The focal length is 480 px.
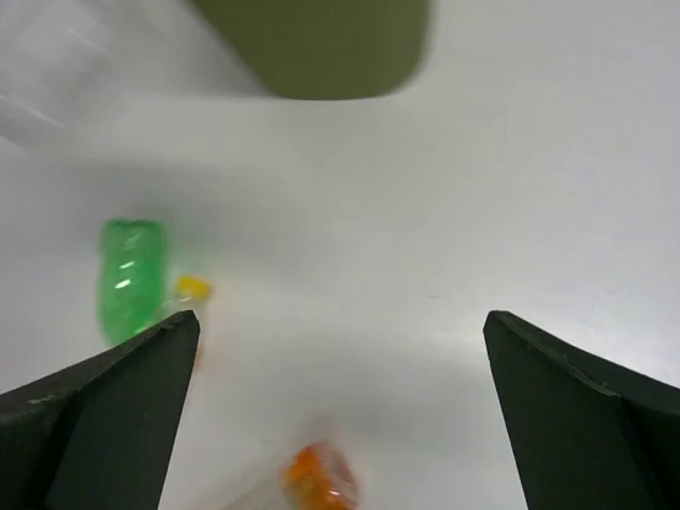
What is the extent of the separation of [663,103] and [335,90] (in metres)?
0.311

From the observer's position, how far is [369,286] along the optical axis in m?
0.461

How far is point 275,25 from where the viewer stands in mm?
395

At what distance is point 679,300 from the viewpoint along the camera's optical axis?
39.3cm

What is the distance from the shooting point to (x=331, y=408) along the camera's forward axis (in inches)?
17.47

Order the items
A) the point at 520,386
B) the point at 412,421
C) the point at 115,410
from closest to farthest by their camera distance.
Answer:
the point at 115,410 → the point at 520,386 → the point at 412,421

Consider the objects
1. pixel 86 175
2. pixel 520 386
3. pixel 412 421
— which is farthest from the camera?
pixel 86 175

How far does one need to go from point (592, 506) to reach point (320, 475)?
0.331 meters

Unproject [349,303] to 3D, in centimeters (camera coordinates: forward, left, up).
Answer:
(46.2, -1.0, -4.6)

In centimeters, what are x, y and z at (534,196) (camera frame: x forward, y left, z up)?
(44.2, -18.0, 5.4)

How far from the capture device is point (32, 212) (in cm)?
58.6

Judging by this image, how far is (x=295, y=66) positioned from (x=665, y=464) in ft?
1.496

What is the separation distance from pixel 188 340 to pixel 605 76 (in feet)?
1.544

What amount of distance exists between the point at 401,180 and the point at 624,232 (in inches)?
8.08

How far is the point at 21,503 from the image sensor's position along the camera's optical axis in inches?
2.79

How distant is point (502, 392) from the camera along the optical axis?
0.134 metres

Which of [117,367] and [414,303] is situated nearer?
[117,367]

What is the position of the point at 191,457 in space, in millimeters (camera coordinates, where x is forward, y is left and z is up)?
(466, 143, -195)

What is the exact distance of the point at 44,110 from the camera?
2.030 feet

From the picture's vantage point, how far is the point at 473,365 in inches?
16.61

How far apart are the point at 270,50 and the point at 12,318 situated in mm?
425

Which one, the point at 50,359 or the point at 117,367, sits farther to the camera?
the point at 50,359

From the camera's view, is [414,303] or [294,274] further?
[294,274]
